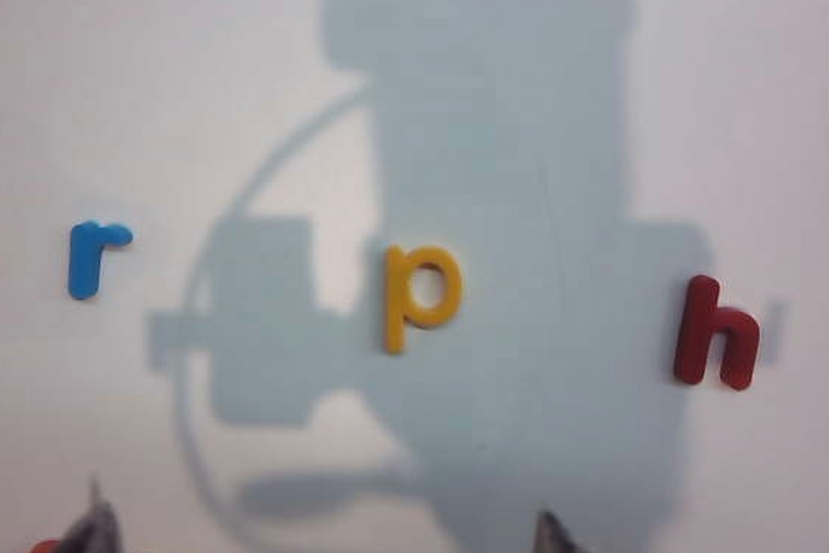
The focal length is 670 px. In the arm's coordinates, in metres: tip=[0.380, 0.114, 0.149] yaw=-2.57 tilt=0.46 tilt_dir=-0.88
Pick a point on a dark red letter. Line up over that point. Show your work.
Dark red letter: at (706, 319)
Going straight down, the gripper lands at: (384, 349)
Offset right in the image ≈ 0.093 m
Offset up in the image ≈ 0.014 m
Image right, in the arm's axes = (cos(yaw), sin(yaw)) = (cos(-2.57), sin(-2.57)) = (-0.841, -0.541)
Image up, in the arm's axes = (-sin(yaw), cos(yaw)) = (0.541, -0.841)
Move = offset right · image right + offset up · image up = 0.093 · (-0.841, -0.541) + 0.014 · (0.541, -0.841) = (-0.071, -0.062) m
New position = tip + move = (0.380, 0.114) + (-0.071, -0.062) = (0.309, 0.052) m
Distance to move = √((-0.071)² + (-0.062)²) = 0.094 m
Lined up before moving (within 0.02 m)? 0.094 ≥ 0.02, so no
